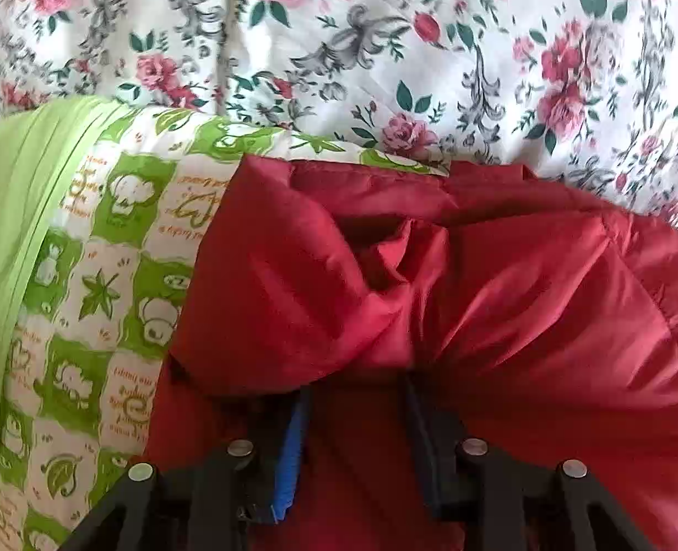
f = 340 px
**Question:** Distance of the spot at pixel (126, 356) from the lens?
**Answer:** It's about 0.129 metres away.

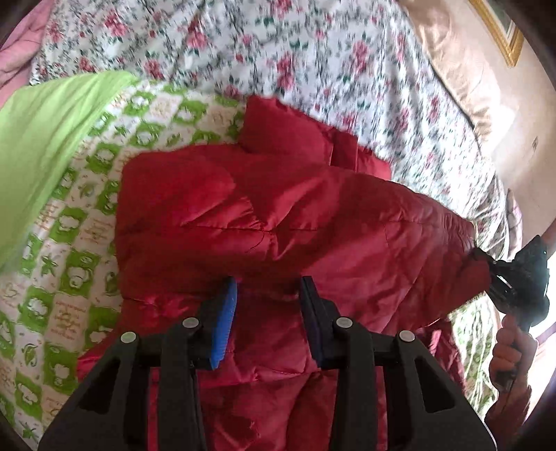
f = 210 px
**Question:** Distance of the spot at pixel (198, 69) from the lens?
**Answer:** It's about 0.242 metres away.

